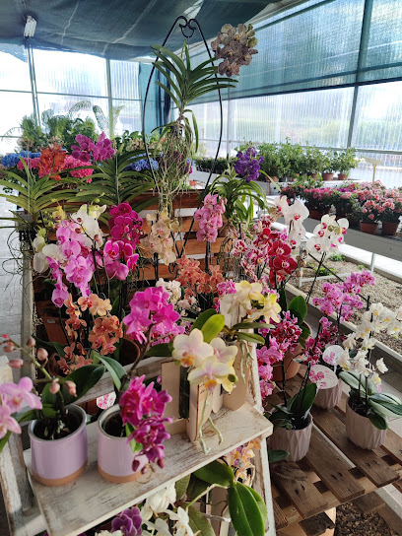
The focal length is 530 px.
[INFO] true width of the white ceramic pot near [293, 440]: 0.14 m
